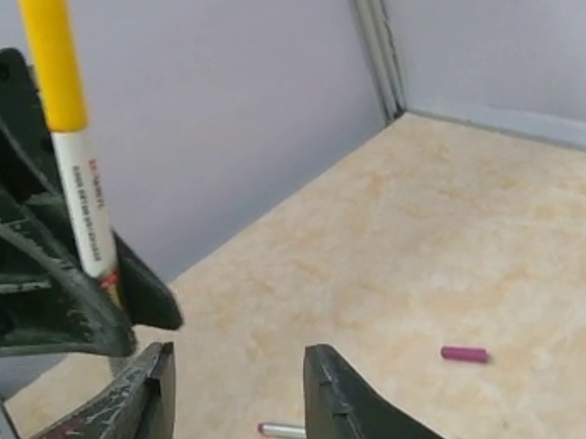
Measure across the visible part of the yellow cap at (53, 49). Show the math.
Real size ≈ 1.1 cm
Opposite edges: (30, 53), (74, 46)
Size in pixels = √((74 − 30)² + (53 − 46)²) = 45 px
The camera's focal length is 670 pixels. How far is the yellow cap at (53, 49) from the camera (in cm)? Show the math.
Distance = focal length × real size / size in pixels = 670 × 1.1 / 45 = 16.4 cm
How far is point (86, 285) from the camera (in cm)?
20.1
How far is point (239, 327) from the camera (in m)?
0.76
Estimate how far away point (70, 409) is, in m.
0.76
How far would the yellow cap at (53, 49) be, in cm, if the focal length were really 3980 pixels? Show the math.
Distance = focal length × real size / size in pixels = 3980 × 1.1 / 45 = 97.3 cm
